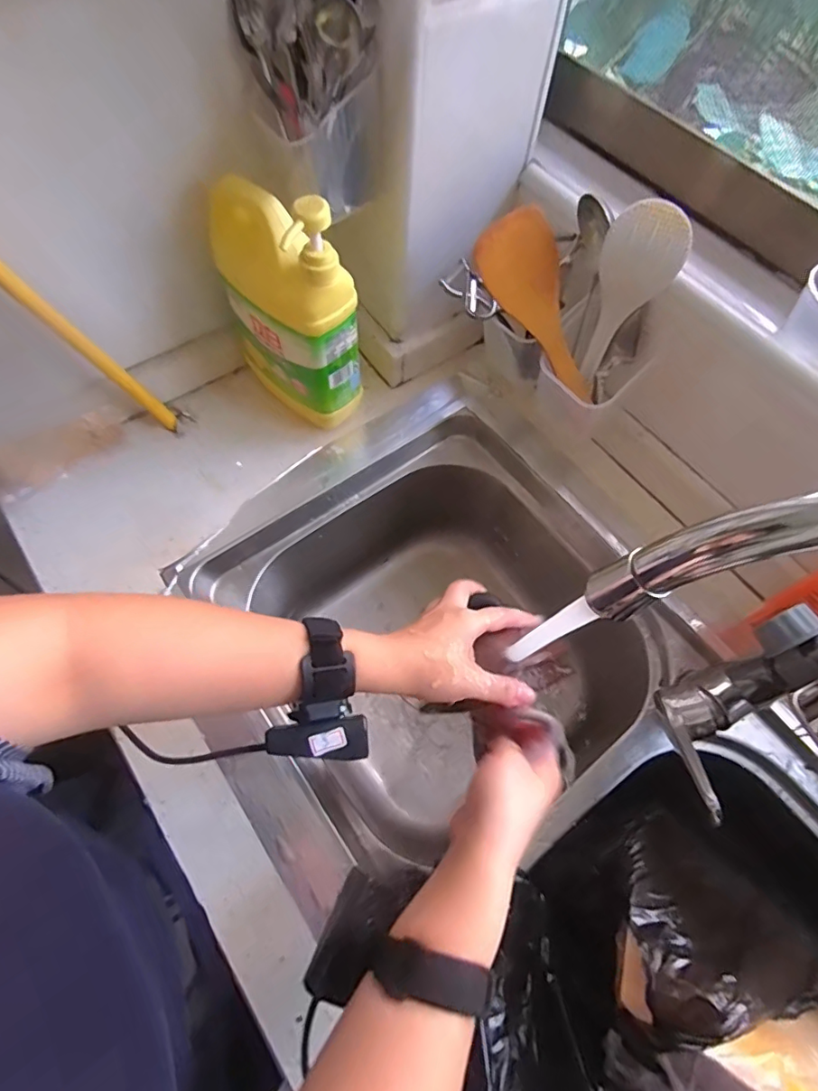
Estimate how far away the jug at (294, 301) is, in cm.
52.8
